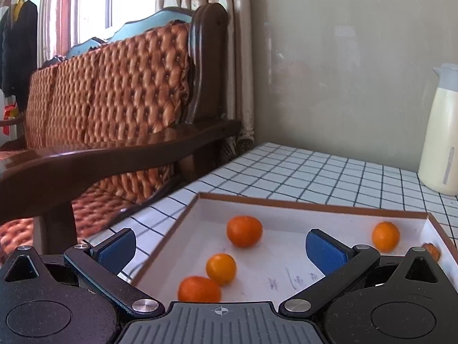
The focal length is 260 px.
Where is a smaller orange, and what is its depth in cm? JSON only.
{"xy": [221, 266], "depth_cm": 24.8}
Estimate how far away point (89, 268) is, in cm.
7.5
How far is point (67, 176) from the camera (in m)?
0.327
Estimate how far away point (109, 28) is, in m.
1.204
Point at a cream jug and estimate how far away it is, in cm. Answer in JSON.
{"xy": [440, 178], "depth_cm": 40.0}
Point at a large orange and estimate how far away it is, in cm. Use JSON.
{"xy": [243, 229], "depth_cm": 29.1}
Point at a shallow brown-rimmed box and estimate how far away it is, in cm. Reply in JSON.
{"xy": [182, 253], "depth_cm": 28.6}
